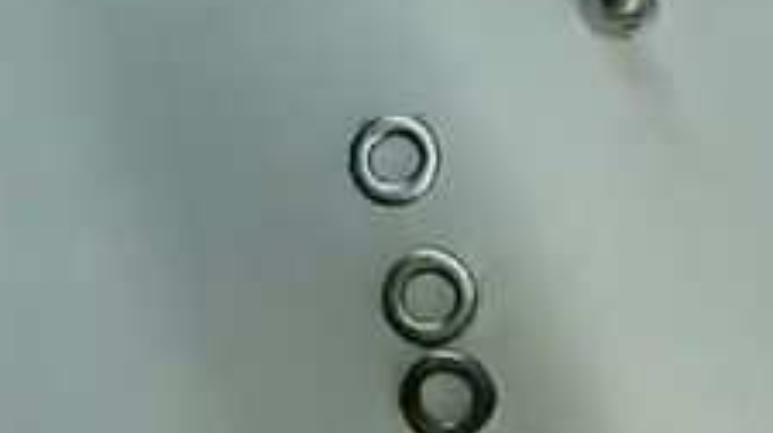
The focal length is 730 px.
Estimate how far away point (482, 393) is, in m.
0.144
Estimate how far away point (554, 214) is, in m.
0.151
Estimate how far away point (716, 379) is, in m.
0.144
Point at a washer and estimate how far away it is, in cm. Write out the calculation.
Position in the image: (420, 266)
Edges: (395, 330), (463, 262)
Span in pixels = sqrt((463 - 395)^2 + (330 - 262)^2) = 96 px
Physical span: about 2.0 cm
Distance from the camera = focal length * physical span / span in pixels = 730 * 2.0 / 96 = 15.2 cm
